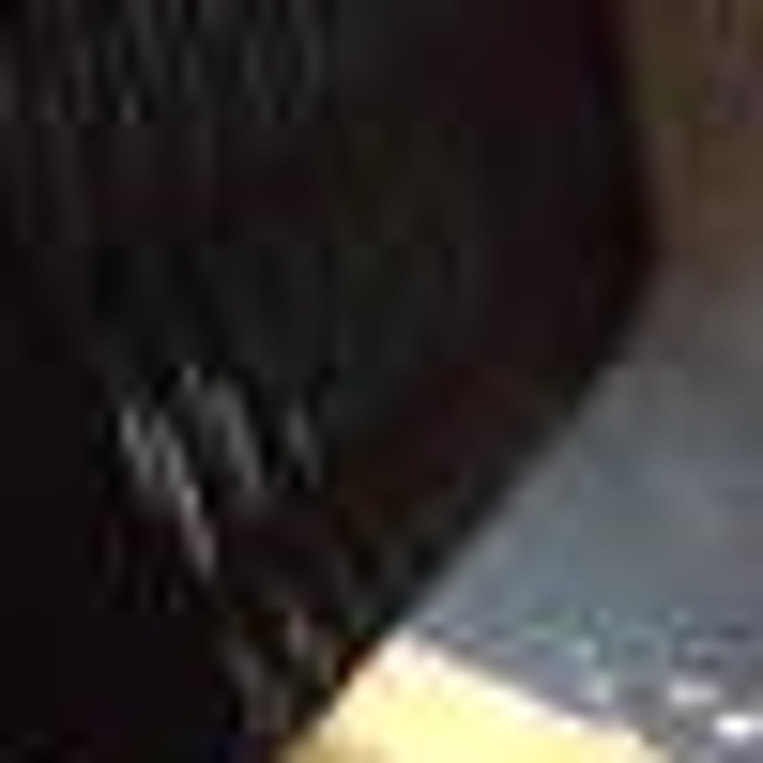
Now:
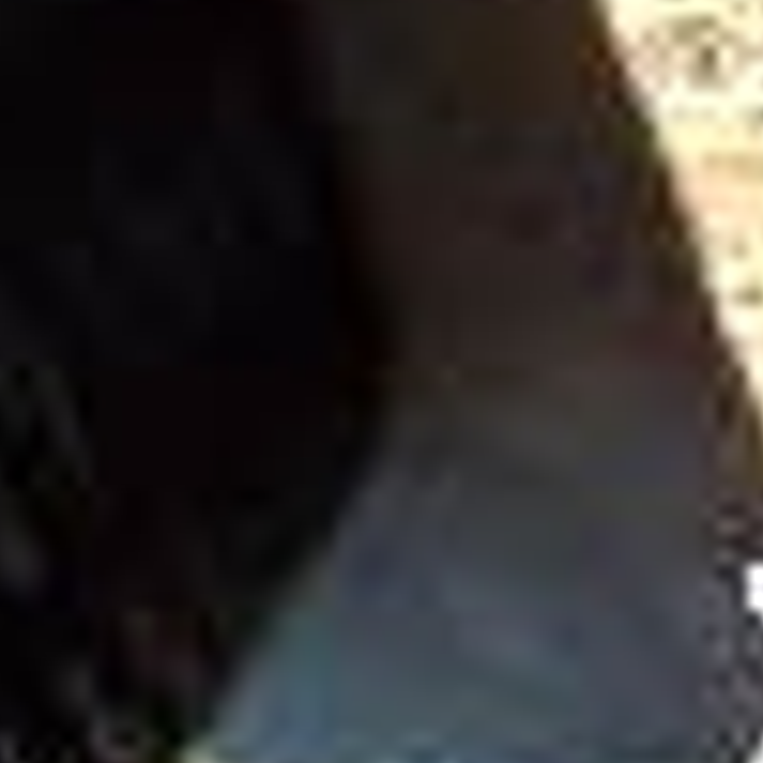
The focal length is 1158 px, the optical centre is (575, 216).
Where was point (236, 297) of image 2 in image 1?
[564, 212]
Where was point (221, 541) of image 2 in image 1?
[539, 369]
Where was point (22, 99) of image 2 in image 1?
[466, 68]
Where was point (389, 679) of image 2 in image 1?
[593, 556]
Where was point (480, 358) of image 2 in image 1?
[711, 281]
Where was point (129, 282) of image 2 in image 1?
[509, 189]
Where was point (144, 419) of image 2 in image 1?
[508, 277]
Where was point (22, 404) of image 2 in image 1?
[449, 250]
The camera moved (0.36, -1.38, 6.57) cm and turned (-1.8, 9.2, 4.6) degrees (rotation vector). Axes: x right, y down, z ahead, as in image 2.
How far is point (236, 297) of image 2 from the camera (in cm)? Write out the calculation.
In image 1: (564, 212)
Lens distortion: too large to triangulate
Depth ≈ 11.9 cm
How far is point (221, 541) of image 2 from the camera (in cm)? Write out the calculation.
In image 1: (539, 369)
Lens distortion: too large to triangulate
Depth ≈ 11.6 cm
